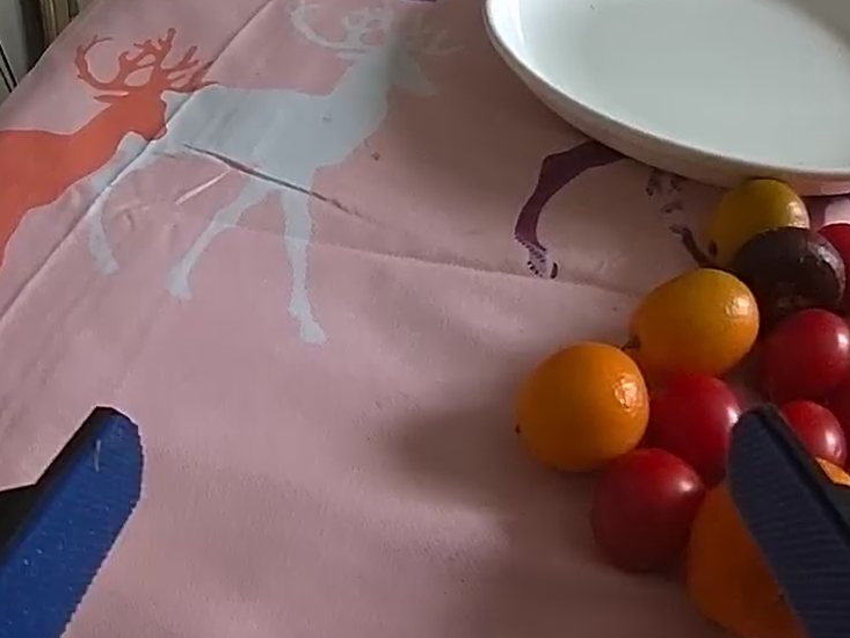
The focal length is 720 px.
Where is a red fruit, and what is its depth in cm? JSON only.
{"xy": [691, 407], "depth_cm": 18.4}
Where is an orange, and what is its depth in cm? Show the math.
Pixel: (582, 407)
Edges: (521, 437), (642, 377)
Apparent size = sqrt((642 - 521)^2 + (437 - 377)^2) = 135 px
Physical size: about 3.7 cm
Depth = focal length * physical size / apparent size = 720 * 3.7 / 135 = 19.7 cm
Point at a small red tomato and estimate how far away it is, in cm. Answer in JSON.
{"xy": [647, 497], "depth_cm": 16.4}
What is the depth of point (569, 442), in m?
0.180
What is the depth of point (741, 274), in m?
0.214
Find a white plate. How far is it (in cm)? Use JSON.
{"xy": [724, 57], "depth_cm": 35.4}
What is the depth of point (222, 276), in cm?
25.4
